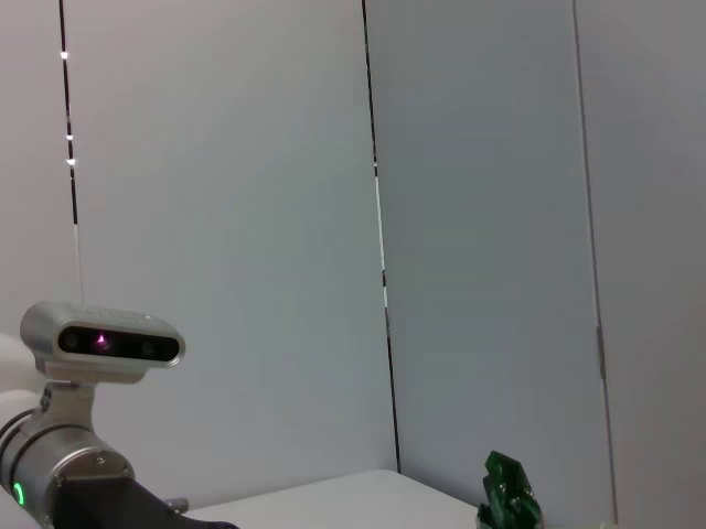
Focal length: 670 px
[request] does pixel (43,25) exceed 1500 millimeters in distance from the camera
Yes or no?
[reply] No.
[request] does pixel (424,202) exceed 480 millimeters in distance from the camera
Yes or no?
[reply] Yes.
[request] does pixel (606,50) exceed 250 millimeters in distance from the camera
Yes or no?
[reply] Yes.
